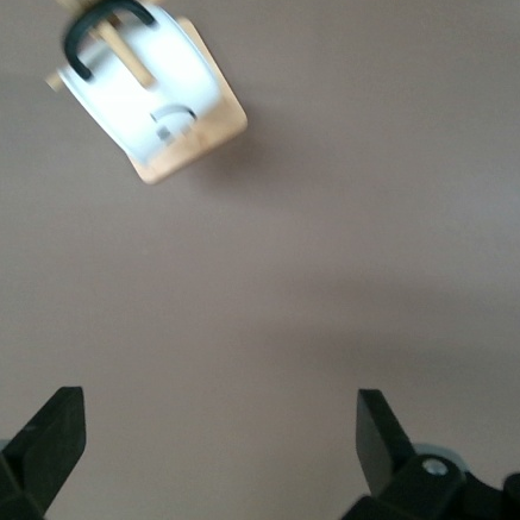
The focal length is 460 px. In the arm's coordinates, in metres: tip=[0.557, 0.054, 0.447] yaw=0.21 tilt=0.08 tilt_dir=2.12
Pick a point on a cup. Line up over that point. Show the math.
Cup: at (139, 116)
Going straight down, the gripper lands at: (252, 282)
Error right in the picture ~ -0.071 m
Error up in the picture ~ 0.150 m
Picture right, in the arm's axes = (cos(yaw), sin(yaw)) = (cos(0.21), sin(0.21)) = (0.978, 0.208)
Picture up, in the arm's axes = (-sin(yaw), cos(yaw)) = (-0.208, 0.978)
Move = error right * picture right + error up * picture up = -0.071 * (0.978, 0.208) + 0.150 * (-0.208, 0.978) = (-0.101, 0.132) m
New position = tip + move = (0.557, 0.054) + (-0.101, 0.132) = (0.456, 0.186) m
Length of the move = sqrt((-0.101)**2 + 0.132**2) = 0.166 m
Already lined up (within 0.02 m)? 0.166 >= 0.02, so no
